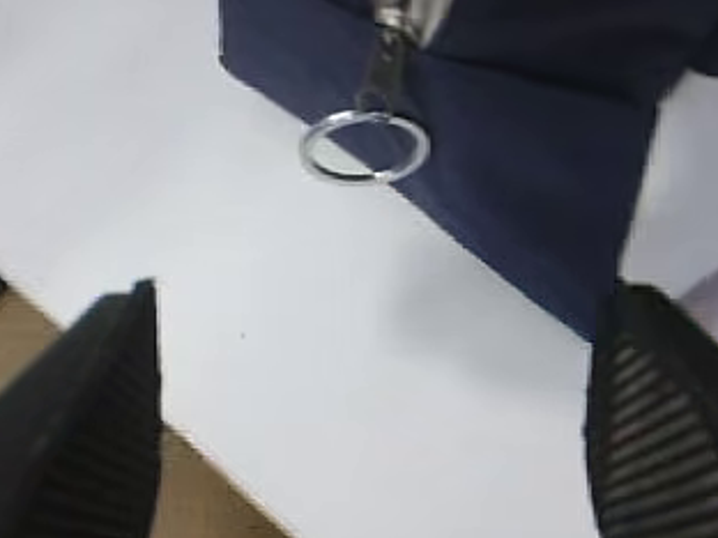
Operator: Give the 3D distance separating pixel (83, 417) and pixel (484, 191).
Robot: 188 mm
Operator: What's the camera depth reading for pixel (275, 12)?
Robot: 264 mm
Operator: Checking: how far is pixel (44, 67) from my camera right now?
Robot: 353 mm
Operator: Length of the straight line joining pixel (134, 233) and pixel (44, 67)?
Robot: 66 mm
